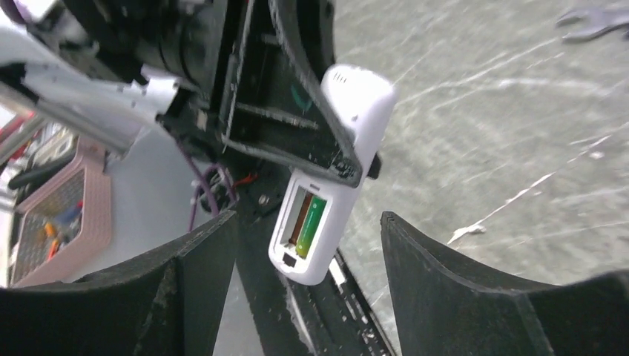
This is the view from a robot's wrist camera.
1. Work out how far the point at (574, 297) is from the camera's viewpoint. Give it in inches. Reply in plain English.
Around 1.5in.
2. Find the real distance, not the image one, between the point at (574, 297) and the point at (495, 223). Give it in inches. Reply in plain English.
Straight line: 11.8in.
3. Distance of the point at (495, 223) from the lens? Give it in inches. Reply in plain English.
It's about 12.0in away.
4. Which object lies further away from the lens, the point at (418, 235) or the point at (116, 228)? Reply in plain English.
That would be the point at (116, 228).
5. Depth to the point at (199, 269), please. Give it in inches. Reply in plain English.
Roughly 4.0in.
6. Need to know how much deeper the point at (165, 216) is than the point at (455, 22). Give it in inches. Reply in plain English.
Approximately 3.2in.
7. Can you measure the point at (455, 22) to the point at (116, 228)? Give it in inches. Reply in plain English.
25.0in
